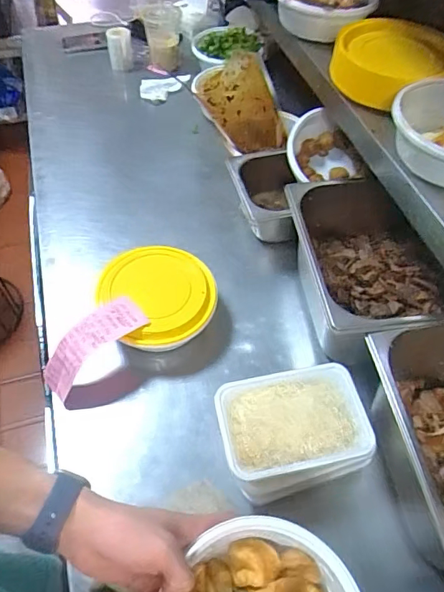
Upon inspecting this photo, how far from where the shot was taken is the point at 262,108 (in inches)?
32.56

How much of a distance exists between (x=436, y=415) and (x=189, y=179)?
0.59 meters

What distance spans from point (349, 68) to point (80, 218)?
0.50m

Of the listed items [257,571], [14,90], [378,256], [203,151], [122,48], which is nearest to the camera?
[257,571]

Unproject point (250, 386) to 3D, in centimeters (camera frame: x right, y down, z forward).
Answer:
(3.5, 10.9, 56.1)

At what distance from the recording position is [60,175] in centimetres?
89.8

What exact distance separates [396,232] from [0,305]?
52.81 inches

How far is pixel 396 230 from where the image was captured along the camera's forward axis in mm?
744

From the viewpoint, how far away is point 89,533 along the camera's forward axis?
367mm

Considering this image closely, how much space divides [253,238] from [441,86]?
14.84 inches

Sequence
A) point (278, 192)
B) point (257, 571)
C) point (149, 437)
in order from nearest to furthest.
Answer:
1. point (257, 571)
2. point (149, 437)
3. point (278, 192)

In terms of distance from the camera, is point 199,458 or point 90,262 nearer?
point 199,458

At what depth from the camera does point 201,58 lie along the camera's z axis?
1.10m

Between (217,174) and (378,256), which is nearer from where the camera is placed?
(378,256)

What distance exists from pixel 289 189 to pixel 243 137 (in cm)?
23.8

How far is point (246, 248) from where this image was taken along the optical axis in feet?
2.66

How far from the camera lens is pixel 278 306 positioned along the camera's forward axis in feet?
2.39

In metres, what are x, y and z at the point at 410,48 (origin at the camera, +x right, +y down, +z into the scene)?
(0.265, -0.347, 0.635)

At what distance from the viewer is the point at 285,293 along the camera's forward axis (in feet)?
2.44

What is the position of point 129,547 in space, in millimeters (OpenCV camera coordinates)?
(-71, 194, 363)

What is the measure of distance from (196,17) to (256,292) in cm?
89.5

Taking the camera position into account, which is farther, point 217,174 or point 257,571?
point 217,174

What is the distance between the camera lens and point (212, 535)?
40.4cm
